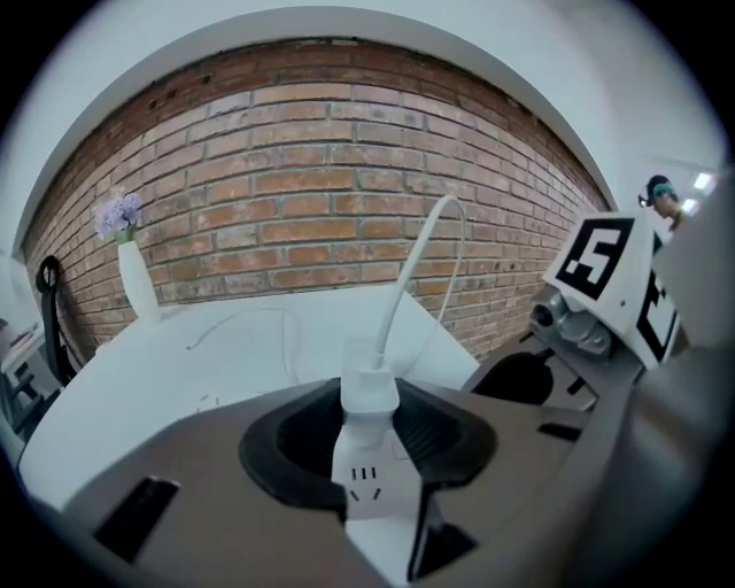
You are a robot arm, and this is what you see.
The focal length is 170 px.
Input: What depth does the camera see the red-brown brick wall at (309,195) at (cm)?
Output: 36.5 cm
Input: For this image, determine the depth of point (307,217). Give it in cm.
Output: 38.4 cm
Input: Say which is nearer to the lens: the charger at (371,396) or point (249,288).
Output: the charger at (371,396)
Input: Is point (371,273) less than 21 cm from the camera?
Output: nope
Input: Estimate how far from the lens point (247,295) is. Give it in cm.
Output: 42.2 cm
